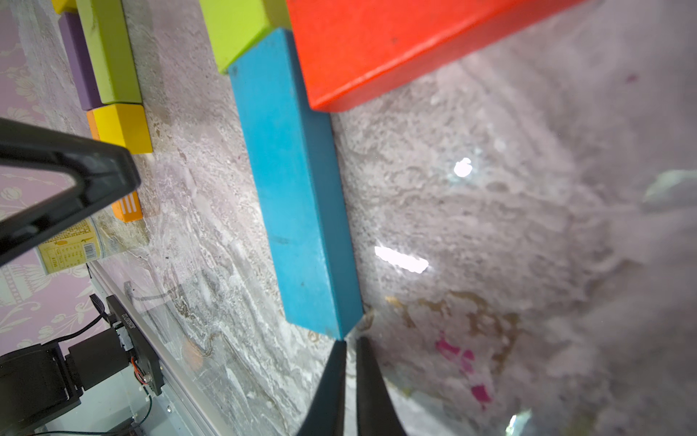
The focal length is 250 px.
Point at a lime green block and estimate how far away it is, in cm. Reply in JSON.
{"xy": [102, 19], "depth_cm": 14.5}
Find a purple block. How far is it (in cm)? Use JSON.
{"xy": [69, 21], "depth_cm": 17.6}
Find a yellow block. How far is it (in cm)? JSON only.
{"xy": [119, 118], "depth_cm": 15.9}
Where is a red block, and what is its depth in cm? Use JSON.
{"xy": [369, 44], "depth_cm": 5.3}
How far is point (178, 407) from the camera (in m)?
0.331
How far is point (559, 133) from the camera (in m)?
0.050
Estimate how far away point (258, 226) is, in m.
0.121
